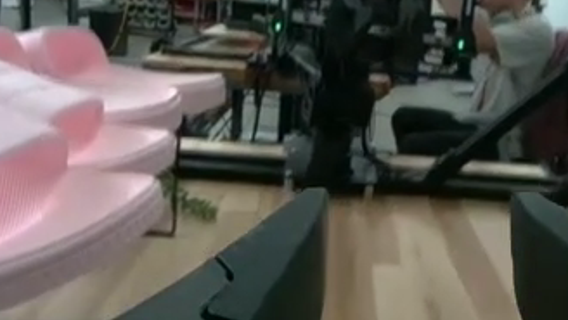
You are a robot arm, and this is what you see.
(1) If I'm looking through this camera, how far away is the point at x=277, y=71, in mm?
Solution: About 1842 mm.
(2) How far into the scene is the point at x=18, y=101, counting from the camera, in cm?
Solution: 29.2 cm, roughly.
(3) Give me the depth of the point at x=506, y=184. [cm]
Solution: About 76.9 cm from the camera.
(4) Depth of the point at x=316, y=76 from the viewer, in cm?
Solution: It's about 74.2 cm away.
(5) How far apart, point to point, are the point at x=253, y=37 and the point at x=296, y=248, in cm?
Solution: Approximately 234.0 cm.
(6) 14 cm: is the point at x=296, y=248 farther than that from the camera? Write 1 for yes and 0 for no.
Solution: 0
